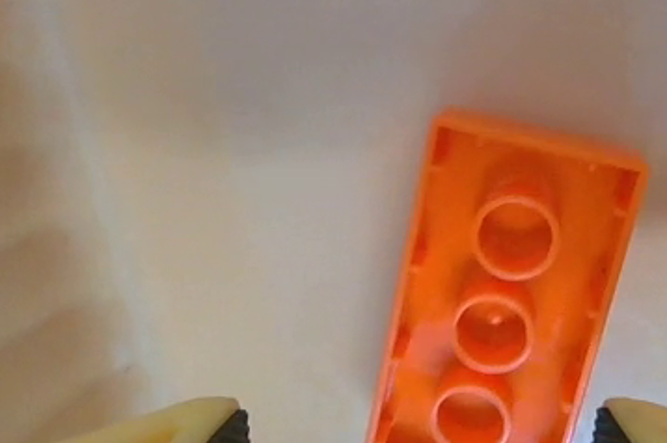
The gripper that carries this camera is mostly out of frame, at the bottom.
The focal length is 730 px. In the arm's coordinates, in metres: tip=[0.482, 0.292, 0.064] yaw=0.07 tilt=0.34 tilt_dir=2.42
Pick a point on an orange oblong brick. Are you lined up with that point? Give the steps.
Orange oblong brick: pixel (528, 211)
Going straight down, the gripper lands at: (455, 349)
Error right in the picture ≈ 0.011 m
Error up in the picture ≈ 0.022 m
Picture right, in the arm's axes = (cos(yaw), sin(yaw)) = (cos(0.07), sin(0.07)) = (0.998, 0.070)
Picture up, in the arm's axes = (-sin(yaw), cos(yaw)) = (-0.070, 0.998)
Move = error right * picture right + error up * picture up = 0.011 * (0.998, 0.070) + 0.022 * (-0.070, 0.998) = (0.009, 0.023) m
Goal = tip + move = (0.482, 0.292) + (0.009, 0.023) = (0.491, 0.315) m
Length of the move = sqrt(0.009^2 + 0.023^2) = 0.025 m
Lined up (within 0.02 m)? 0.025 >= 0.02, so no
